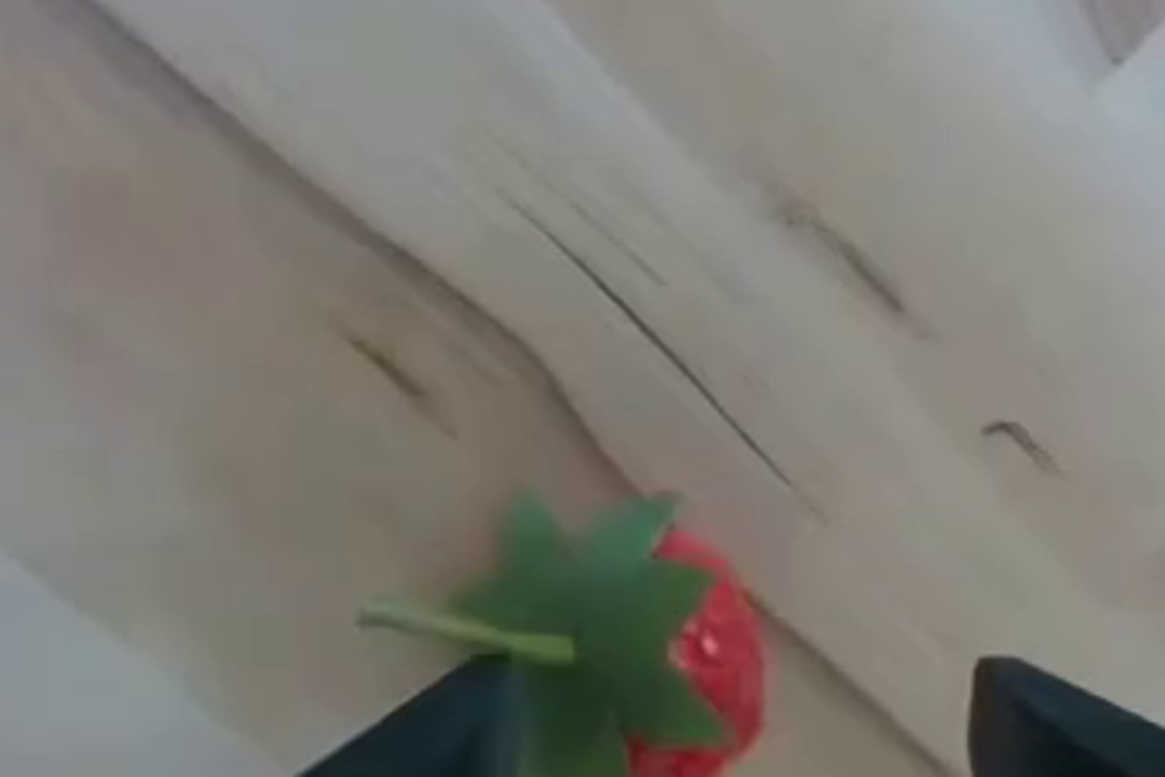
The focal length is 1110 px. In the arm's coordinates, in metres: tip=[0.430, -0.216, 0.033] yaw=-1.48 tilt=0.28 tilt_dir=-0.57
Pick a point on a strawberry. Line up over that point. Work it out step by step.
Strawberry: pixel (611, 604)
Spot straight below the gripper: (728, 647)
Gap right in the picture ~ -0.014 m
Gap up in the picture ~ 0.005 m
Picture right, in the arm's axes = (cos(yaw), sin(yaw)) = (cos(-1.48), sin(-1.48)) = (0.091, -0.996)
Picture up, in the arm's axes = (-sin(yaw), cos(yaw)) = (0.996, 0.091)
Move = gap right * picture right + gap up * picture up = -0.014 * (0.091, -0.996) + 0.005 * (0.996, 0.091) = (0.004, 0.014) m
New position = tip + move = (0.430, -0.216) + (0.004, 0.014) = (0.434, -0.202) m
Distance to move = sqrt(0.004**2 + 0.014**2) = 0.015 m
Lined up to begin with (within 0.02 m)? 0.015 < 0.02, so yes
